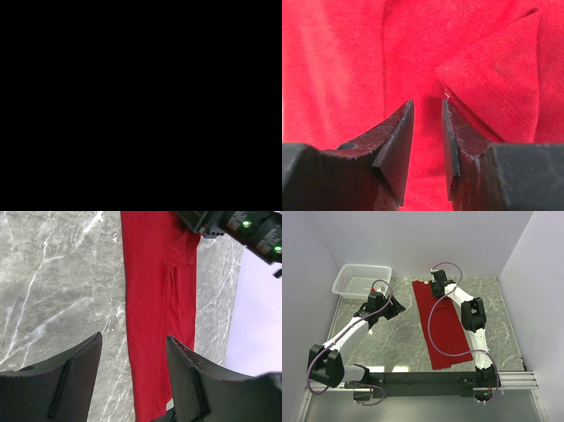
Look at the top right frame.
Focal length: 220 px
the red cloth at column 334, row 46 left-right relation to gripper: Left
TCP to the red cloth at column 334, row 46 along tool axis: 0.03 m
